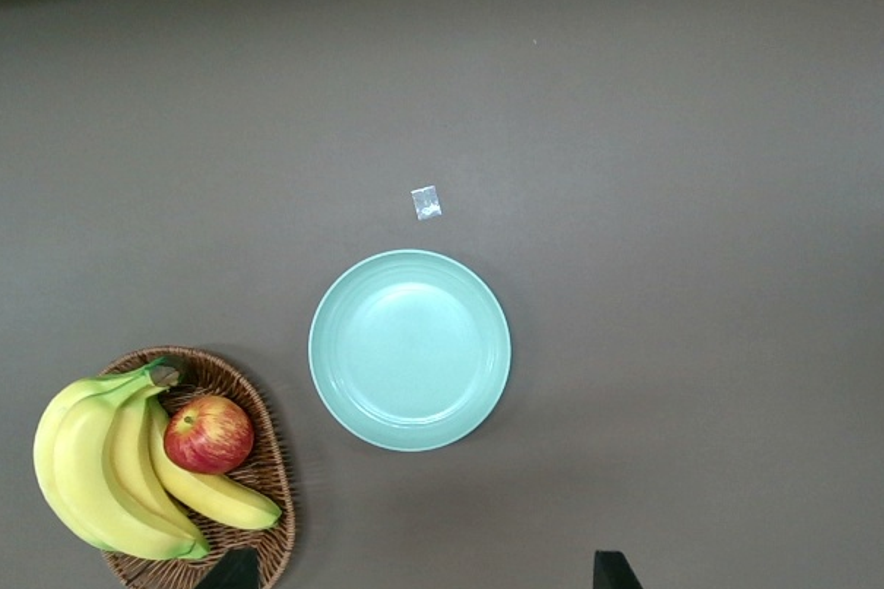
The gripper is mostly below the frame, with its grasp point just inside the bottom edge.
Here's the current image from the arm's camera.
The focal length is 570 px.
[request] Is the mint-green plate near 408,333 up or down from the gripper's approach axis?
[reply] up
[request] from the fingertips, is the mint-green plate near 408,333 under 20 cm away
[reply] no
